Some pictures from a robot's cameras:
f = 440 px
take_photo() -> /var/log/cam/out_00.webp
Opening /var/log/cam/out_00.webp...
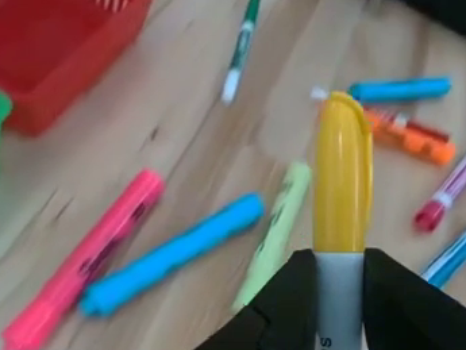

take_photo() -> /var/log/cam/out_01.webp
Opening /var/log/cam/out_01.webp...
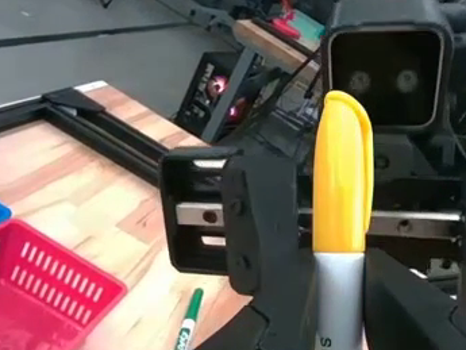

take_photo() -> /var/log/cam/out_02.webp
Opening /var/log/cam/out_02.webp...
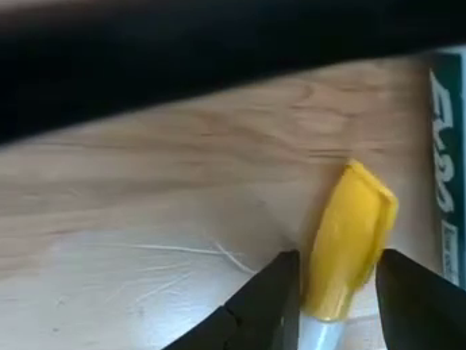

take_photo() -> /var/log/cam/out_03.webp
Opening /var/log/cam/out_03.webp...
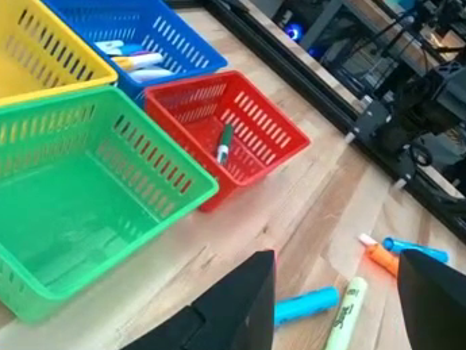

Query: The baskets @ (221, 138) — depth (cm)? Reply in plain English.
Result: 46.9 centimetres, roughly.
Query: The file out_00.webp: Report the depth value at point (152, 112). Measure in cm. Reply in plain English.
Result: Somewhere near 32.8 centimetres.
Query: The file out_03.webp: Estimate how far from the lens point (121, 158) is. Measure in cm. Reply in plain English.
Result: I'd say 35.9 centimetres.
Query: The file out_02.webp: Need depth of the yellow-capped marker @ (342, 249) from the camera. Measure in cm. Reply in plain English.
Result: Close to 9.6 centimetres.
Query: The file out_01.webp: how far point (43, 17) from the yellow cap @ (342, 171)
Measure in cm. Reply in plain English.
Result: It comes to 351.5 centimetres.
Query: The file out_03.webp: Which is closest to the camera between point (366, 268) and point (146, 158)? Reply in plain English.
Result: point (146, 158)
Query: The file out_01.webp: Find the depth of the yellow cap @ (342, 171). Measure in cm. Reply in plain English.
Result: Depth: 9.8 centimetres.
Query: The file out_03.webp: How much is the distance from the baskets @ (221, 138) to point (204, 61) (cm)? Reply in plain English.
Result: I get 8.7 centimetres.
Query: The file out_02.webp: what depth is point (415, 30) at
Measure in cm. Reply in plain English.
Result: Roughly 8.3 centimetres from the viewpoint.
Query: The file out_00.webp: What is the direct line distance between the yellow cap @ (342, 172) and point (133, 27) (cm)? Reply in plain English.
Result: Just about 27.8 centimetres.
